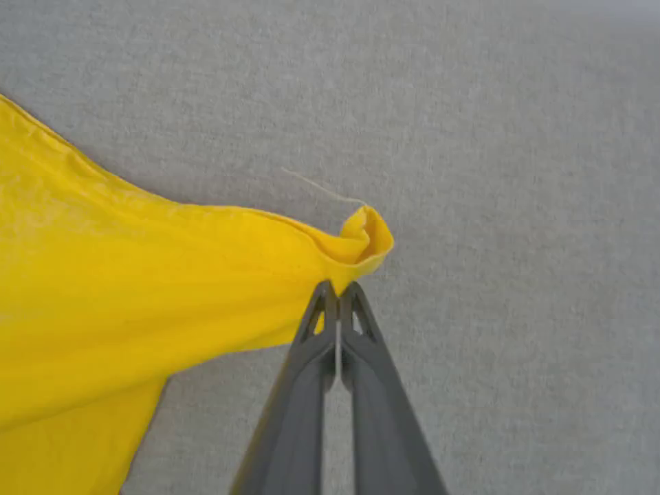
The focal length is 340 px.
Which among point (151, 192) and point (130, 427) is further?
point (151, 192)

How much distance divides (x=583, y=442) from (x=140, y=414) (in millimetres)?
252

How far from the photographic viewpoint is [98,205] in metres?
0.182

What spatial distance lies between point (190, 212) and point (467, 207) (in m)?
0.164

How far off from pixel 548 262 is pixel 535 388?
0.077 m

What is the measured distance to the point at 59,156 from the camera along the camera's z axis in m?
0.187

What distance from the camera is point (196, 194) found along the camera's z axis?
0.198 m

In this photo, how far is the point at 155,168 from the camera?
0.199 m

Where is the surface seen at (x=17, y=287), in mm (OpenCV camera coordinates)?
(-154, 20, 168)

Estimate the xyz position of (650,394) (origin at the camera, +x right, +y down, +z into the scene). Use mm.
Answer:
(206, 95, 207)

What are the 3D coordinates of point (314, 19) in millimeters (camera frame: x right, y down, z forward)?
(-11, -158, 233)

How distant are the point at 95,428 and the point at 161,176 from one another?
13.5 cm

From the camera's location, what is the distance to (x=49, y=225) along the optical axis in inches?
6.99

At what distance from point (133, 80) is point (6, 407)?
0.188m

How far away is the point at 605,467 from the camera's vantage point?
0.197 metres

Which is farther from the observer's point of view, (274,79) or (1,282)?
(274,79)

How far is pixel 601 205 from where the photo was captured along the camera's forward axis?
0.740 ft

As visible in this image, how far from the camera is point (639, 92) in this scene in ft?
0.826

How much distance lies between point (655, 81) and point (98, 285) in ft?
1.369

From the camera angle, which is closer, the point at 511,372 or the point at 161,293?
the point at 161,293

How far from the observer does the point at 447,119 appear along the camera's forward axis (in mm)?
224
